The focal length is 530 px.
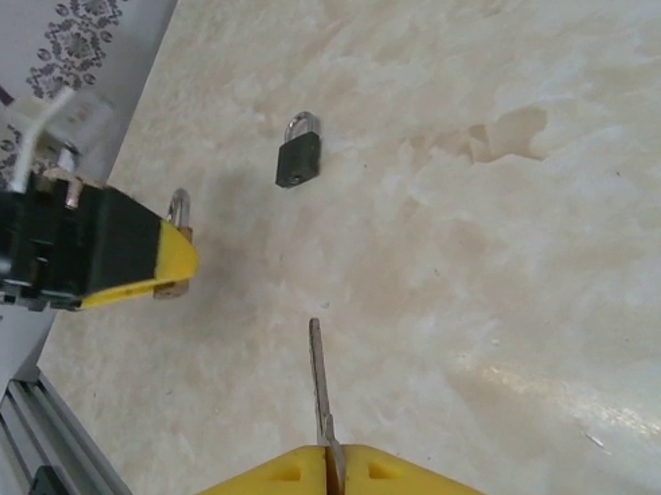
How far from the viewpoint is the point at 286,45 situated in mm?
427

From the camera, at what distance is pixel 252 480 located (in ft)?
0.25

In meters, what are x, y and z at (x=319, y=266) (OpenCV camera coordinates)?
(-0.007, 0.011, 0.311)

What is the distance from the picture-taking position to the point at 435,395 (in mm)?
229

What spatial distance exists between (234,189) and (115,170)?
0.28 metres

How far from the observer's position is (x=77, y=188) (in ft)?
0.93

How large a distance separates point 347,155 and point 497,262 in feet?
0.43

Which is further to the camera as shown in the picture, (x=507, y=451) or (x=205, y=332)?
(x=205, y=332)

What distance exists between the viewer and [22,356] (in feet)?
2.17

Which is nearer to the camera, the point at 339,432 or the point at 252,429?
the point at 339,432

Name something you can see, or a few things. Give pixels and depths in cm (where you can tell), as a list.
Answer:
- key (319, 376)
- black lock (297, 154): 34.7 cm

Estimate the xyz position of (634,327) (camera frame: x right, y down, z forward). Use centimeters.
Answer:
(10.6, 2.8, 18.4)

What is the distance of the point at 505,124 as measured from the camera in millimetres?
252

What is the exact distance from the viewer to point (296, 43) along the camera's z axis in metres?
0.42

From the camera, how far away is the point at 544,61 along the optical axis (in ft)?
0.81

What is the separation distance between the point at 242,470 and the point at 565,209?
22.1 centimetres

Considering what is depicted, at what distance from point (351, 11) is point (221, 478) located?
0.32 m

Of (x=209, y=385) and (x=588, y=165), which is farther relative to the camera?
(x=209, y=385)
